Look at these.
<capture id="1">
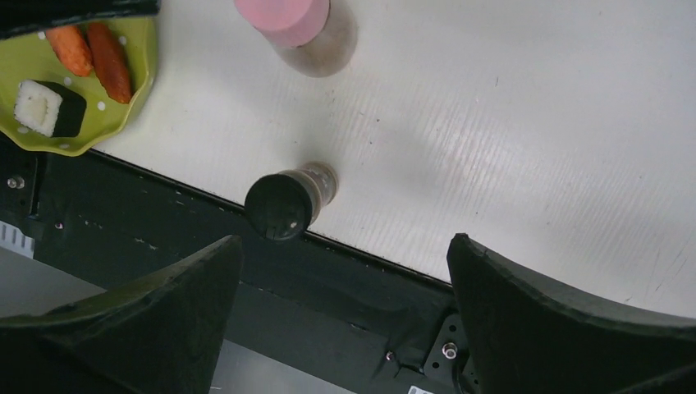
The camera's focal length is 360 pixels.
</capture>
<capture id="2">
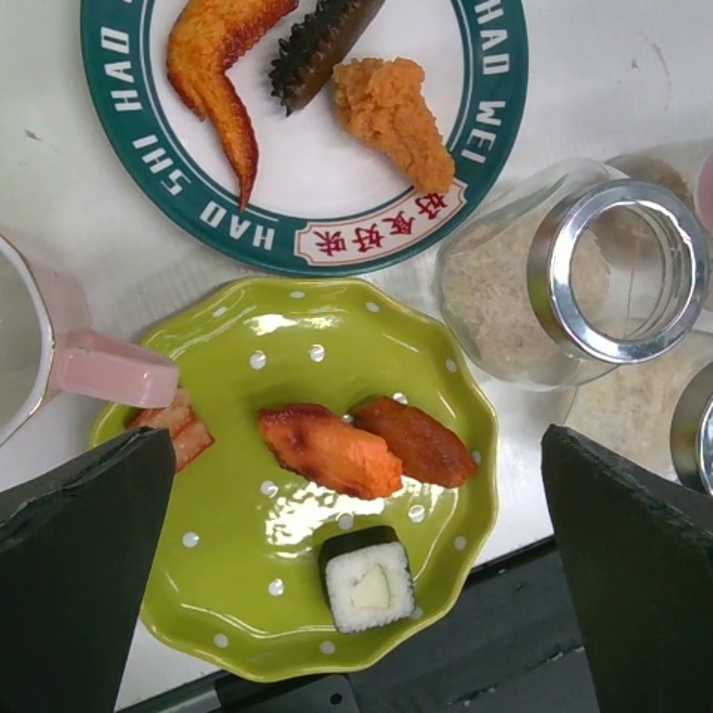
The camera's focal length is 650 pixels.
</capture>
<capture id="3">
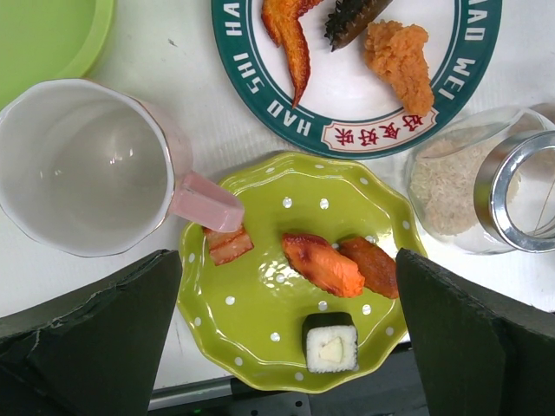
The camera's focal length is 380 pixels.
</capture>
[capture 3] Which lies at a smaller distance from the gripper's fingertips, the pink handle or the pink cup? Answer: the pink handle
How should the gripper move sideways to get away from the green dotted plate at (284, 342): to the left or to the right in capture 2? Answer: right
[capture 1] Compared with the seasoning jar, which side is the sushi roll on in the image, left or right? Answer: left
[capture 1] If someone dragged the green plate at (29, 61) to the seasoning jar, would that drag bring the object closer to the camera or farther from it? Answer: closer
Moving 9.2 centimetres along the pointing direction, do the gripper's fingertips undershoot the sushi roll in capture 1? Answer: yes
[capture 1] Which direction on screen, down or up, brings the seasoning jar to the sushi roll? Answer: up
